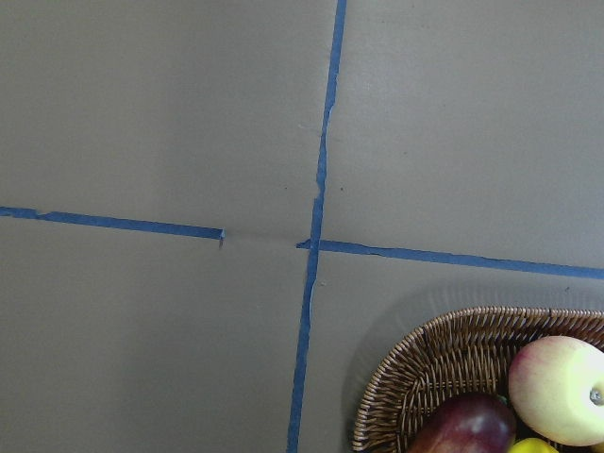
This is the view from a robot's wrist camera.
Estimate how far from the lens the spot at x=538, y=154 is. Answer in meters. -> 0.439 m
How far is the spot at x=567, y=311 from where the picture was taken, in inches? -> 14.3 in
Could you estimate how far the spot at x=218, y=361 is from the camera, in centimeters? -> 40.0 cm
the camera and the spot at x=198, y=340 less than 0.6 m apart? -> Yes
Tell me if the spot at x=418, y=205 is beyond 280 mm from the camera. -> Yes
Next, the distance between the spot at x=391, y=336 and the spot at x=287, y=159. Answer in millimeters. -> 198 mm
